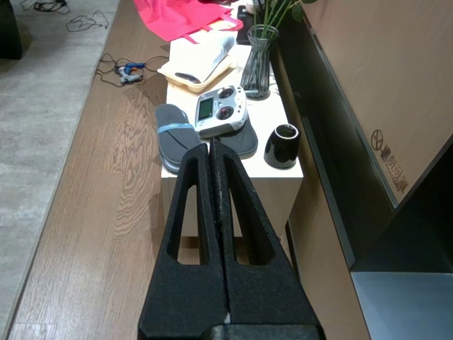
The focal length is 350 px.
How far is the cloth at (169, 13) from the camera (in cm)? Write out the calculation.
True size: about 39.9 cm
Endpoints: (138, 12), (229, 15)
Size in pixels = sqrt((229 - 138)^2 + (15 - 12)^2) = 91 px
Depth = focal length * true size / size in pixels = 350 * 39.9 / 91 = 153.5 cm
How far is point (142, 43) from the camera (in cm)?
218.6
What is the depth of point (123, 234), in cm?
125.6
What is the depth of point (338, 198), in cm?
86.6
